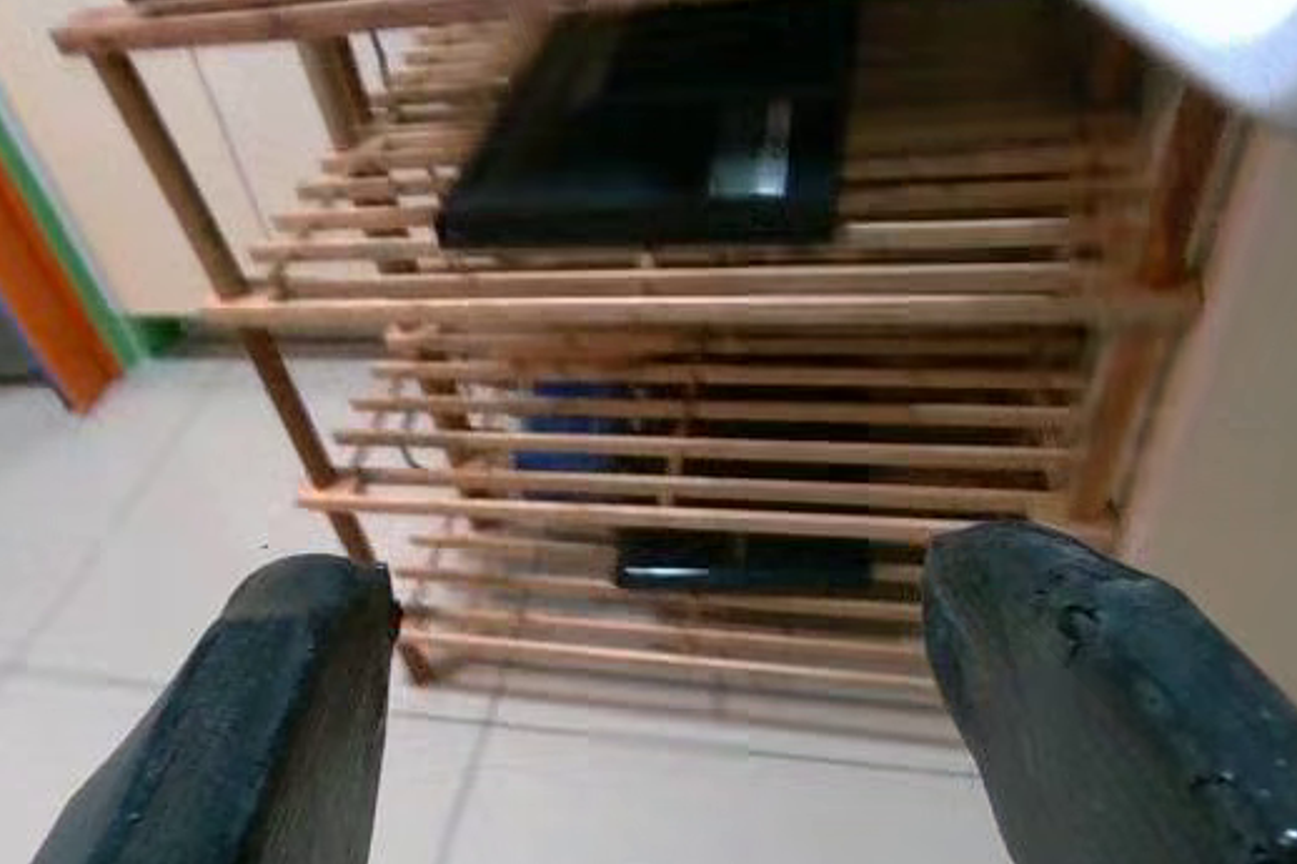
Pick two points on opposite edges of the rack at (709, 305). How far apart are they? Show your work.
Physical size ≈ 61.1 cm
Edges: (206, 305), (1198, 305)
Apparent size = 1198 - 206 = 992 px
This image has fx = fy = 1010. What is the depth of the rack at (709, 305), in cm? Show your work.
Distance from the camera = focal length × physical size / apparent size = 1010 × 61.1 / 992 = 62.2 cm
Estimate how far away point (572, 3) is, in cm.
48.0
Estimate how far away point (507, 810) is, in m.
0.902
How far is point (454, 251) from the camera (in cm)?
68.8
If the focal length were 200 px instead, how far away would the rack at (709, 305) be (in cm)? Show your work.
Distance from the camera = focal length × physical size / apparent size = 200 × 61.1 / 992 = 12.3 cm
